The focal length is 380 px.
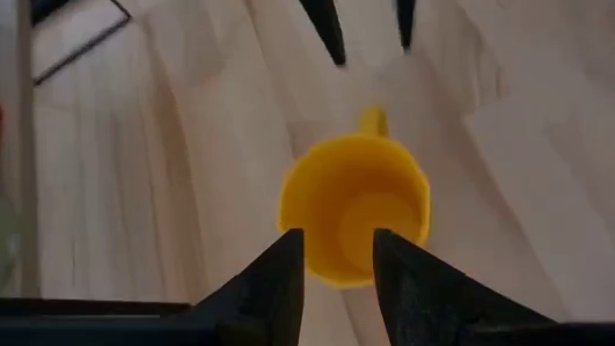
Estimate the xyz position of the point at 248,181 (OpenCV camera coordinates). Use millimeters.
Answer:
(-56, 8, 355)

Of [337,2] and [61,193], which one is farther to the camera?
[61,193]

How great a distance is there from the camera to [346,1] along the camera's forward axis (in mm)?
375

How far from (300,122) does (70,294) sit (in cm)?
30.6

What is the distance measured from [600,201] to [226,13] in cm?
40.0

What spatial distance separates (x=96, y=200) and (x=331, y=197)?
29.6cm

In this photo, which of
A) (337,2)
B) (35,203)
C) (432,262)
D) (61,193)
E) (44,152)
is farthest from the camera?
(44,152)

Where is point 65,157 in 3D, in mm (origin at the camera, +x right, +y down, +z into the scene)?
(-300, -18, 464)

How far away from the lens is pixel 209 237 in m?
0.35

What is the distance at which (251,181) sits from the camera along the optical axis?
13.92 inches

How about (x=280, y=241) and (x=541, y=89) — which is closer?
(x=280, y=241)

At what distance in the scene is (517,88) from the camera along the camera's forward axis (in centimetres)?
28.9

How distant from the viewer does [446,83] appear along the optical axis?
31.2 cm

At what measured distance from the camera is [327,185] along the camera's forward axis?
260mm

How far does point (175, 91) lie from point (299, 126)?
0.17m

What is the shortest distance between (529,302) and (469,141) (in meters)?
0.12

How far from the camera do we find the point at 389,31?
347 millimetres

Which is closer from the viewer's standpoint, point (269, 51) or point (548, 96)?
point (548, 96)

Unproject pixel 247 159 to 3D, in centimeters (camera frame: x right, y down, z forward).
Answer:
(-5.8, -1.3, 36.3)

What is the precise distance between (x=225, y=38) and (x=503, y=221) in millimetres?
336

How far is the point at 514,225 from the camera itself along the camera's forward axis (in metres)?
0.26

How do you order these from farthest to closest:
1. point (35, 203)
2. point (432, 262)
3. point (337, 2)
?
point (337, 2) > point (35, 203) > point (432, 262)

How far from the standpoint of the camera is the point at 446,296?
66 millimetres
